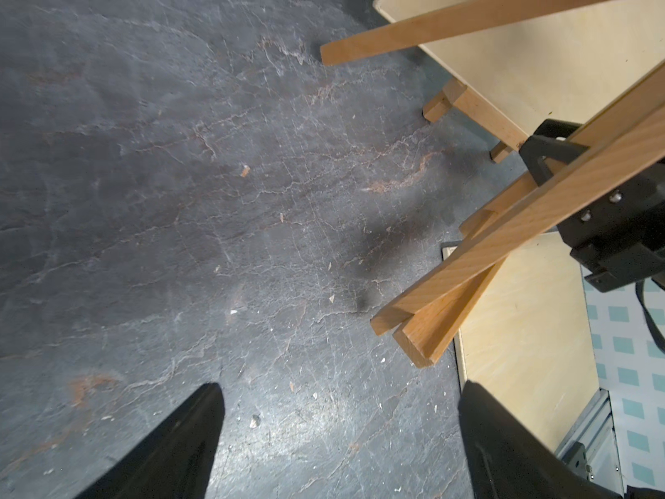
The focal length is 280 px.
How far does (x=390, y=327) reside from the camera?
202 mm

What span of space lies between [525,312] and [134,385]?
0.451 meters

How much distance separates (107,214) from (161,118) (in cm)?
6.1

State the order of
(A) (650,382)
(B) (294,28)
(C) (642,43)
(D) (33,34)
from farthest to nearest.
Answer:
(A) (650,382) → (C) (642,43) → (B) (294,28) → (D) (33,34)

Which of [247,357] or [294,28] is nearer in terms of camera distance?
[247,357]

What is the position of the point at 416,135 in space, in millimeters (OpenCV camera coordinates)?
(94, -119, 304)

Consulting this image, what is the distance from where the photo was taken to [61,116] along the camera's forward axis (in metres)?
0.143

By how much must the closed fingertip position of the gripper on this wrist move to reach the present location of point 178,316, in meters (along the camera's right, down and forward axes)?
(-0.091, -0.012, 0.068)

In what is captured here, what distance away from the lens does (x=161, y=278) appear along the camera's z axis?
6.35 inches

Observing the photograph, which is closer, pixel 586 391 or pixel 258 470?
pixel 258 470

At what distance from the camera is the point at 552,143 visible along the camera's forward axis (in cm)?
18.8

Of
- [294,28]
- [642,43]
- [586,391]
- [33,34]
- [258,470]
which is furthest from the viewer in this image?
[586,391]

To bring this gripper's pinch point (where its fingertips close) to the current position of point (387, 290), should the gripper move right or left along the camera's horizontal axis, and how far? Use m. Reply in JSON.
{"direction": "right", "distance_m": 0.050}

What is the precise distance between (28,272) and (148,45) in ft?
0.438

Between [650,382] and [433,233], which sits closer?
[433,233]

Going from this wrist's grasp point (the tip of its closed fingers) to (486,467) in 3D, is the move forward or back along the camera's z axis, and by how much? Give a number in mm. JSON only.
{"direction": "back", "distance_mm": 17}

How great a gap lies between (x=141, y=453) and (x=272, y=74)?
0.224m

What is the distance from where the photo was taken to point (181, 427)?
7.6cm

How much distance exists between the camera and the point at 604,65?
28.5 cm

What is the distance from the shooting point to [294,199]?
213mm

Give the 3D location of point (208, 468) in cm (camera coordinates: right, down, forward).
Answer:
(-3.9, 6.4, 9.0)

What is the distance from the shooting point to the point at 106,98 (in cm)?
15.4

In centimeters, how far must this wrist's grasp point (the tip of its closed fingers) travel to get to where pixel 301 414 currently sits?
12.3

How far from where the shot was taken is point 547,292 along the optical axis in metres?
0.444

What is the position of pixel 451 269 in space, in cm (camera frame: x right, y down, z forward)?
(6.7, 1.0, 15.4)

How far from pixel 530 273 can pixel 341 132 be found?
360 mm

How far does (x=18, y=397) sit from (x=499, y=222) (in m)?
0.233
